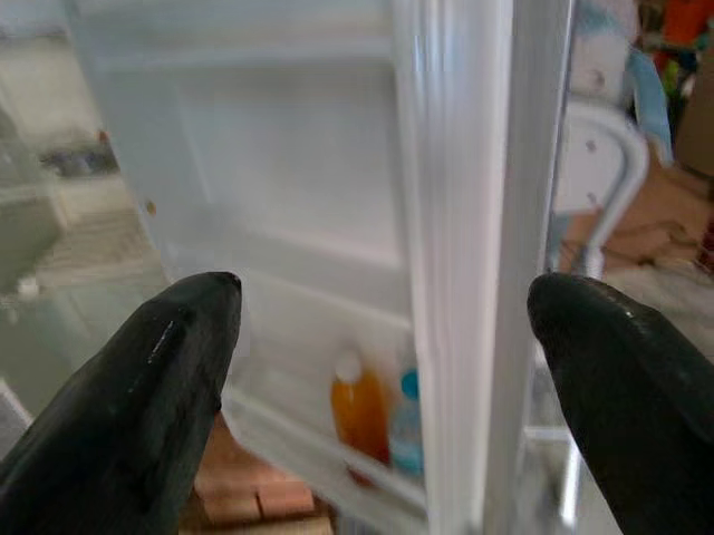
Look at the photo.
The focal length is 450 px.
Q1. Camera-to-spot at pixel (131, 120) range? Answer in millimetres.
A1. 414 millimeters

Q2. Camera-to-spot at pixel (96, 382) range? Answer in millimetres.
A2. 61 millimeters

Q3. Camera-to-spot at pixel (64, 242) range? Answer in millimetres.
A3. 781 millimeters

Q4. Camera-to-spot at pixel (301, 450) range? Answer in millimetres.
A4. 510 millimeters

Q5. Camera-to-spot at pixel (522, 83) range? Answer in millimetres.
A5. 205 millimeters

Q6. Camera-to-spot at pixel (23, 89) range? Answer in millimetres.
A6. 818 millimeters

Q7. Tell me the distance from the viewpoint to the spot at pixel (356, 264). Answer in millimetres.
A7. 375 millimeters

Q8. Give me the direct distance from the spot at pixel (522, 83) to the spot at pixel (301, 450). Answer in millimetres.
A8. 446 millimeters

